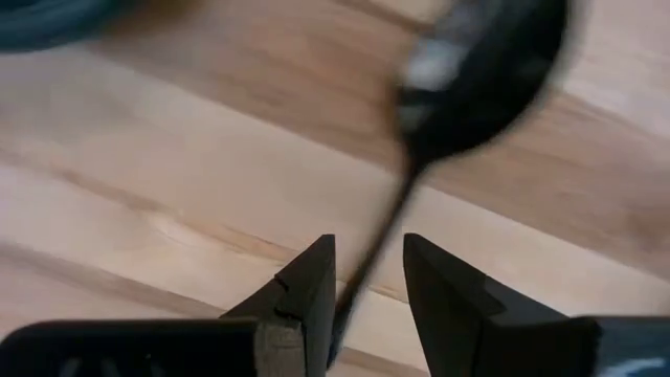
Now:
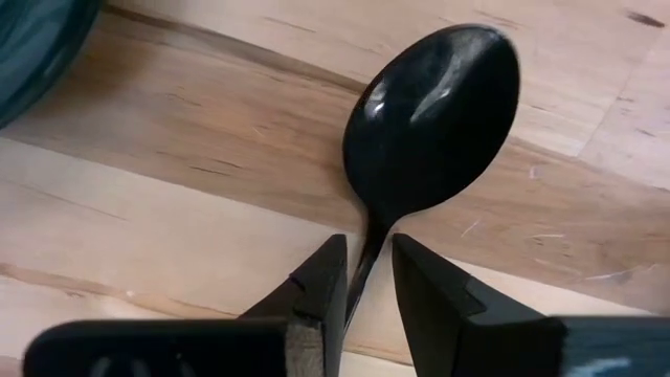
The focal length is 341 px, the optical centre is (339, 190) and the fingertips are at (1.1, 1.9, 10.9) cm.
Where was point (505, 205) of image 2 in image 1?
[538, 157]
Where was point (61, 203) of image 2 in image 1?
[129, 119]
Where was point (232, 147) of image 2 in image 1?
[289, 76]
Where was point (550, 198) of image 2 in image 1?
[583, 153]
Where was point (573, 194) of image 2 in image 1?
[607, 151]
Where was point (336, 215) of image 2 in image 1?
[378, 153]
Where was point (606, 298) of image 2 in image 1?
[631, 265]
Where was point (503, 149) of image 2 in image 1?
[544, 99]
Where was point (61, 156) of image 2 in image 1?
[131, 73]
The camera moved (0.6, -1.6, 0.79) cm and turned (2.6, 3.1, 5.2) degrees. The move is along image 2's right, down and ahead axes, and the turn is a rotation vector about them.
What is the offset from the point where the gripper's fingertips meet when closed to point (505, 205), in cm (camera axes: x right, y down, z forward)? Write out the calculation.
In image 1: (538, 157)
Lens distortion: small
Corrected for the turn = (538, 157) rotated by (-2.6, -3.1, -5.2) degrees = (510, 157)
Shift in y = 157 - 205 = -48 px
Pixels from centre = 157 - 190 = -33 px
Depth = (focal length × move down - pixels from centre × move ahead) / shift = (341 × (-1.6) - (-33) × 0.79) / (-48) = (-545.6 - (-26.07)) / (-48) = -519.53 / (-48) = 10.8 cm
Right of the camera = (x - centre x) × depth / focal length = (505 - 339) × 10.8 / 341 = 5.3 cm
Down from the camera = (y - centre y) × depth / focal length = (205 - 190) × 10.8 / 341 = 0.5 cm
From the fingertips = (right, down, depth) - fingertips = (5.3, 0.5, 10.8) - (1.1, 1.9, 10.9) = (4.2, -1.4, -0.1) cm
Is that point where the fingertips would close? maybe
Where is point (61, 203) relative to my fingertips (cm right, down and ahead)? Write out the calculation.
In image 1: (129, 119)
Lens distortion: small
Corrected for the turn = (129, 119) rotated by (-2.6, -3.1, -5.2) degrees = (99, 153)
Shift in y = 153 - 203 = -50 px
Pixels from centre = 153 - 190 = -37 px
Depth = (focal length × move down - pixels from centre × move ahead) / shift = (341 × (-1.6) - (-37) × 0.79) / (-50) = (-545.6 - (-29.23)) / (-50) = -516.37 / (-50) = 10.3 cm
Right of the camera ≈ -8.6 cm
Down from the camera ≈ 0.4 cm
From the fingertips = (right, down, depth) - fingertips = (-8.6, 0.4, 10.3) - (1.1, 1.9, 10.9) = (-9.7, -1.5, -0.6) cm
Is that point where the fingertips would close? no
